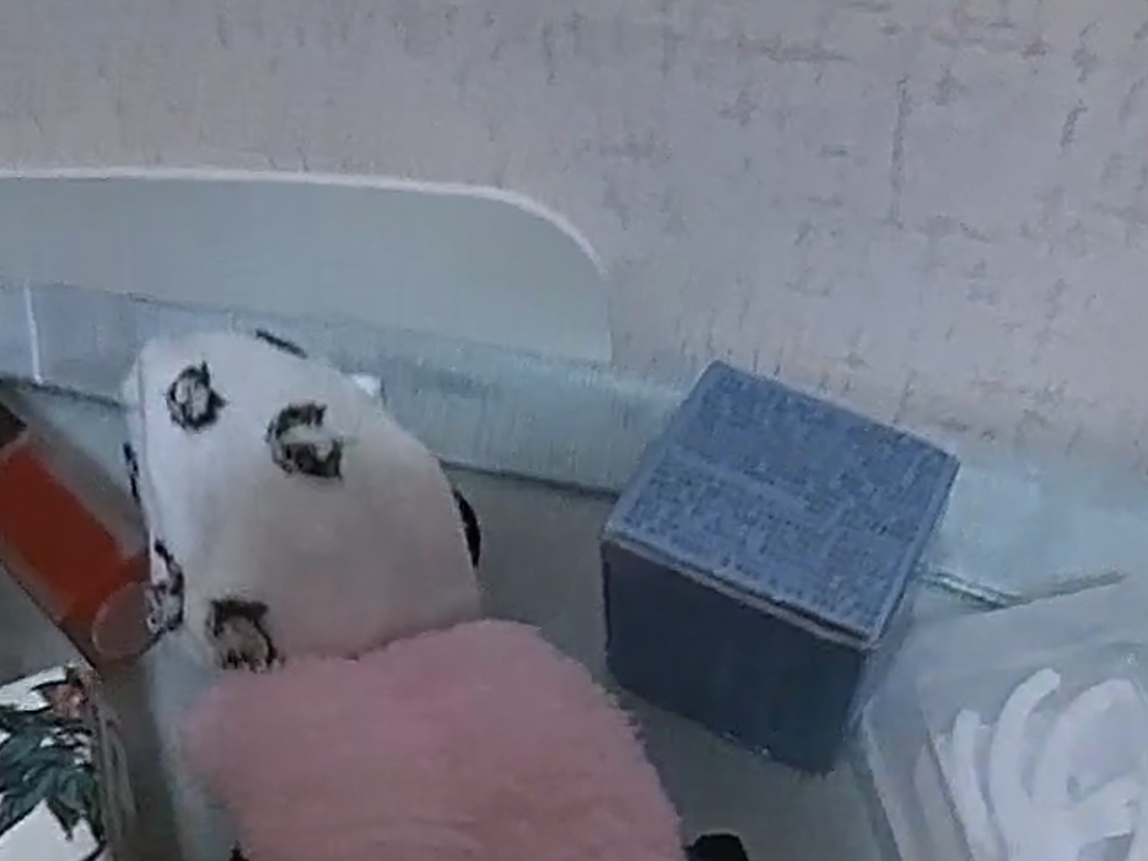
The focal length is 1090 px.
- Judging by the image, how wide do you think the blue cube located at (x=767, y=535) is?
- Roughly 3.7 cm.
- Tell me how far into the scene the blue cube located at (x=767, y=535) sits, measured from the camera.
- I'd estimate 12.7 cm.
